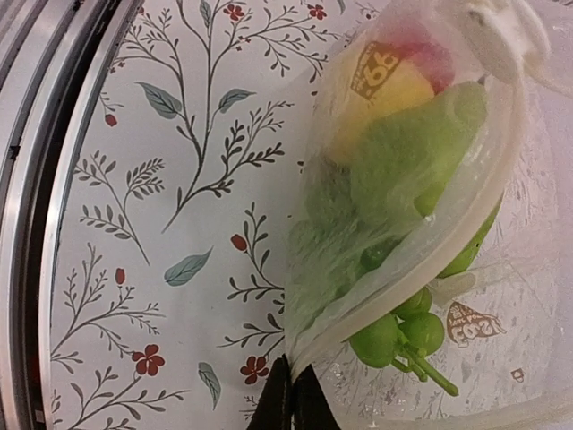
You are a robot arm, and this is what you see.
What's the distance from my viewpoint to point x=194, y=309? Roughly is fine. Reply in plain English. 6 inches or so.
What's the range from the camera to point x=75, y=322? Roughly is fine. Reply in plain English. Its depth is about 5 inches.
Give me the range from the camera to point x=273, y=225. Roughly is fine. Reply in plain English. It's about 7 inches away.
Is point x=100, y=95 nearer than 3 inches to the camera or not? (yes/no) no
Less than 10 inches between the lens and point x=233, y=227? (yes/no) yes
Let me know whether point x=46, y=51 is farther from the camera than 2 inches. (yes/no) yes
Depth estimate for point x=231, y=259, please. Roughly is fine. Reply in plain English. It's 7 inches away.
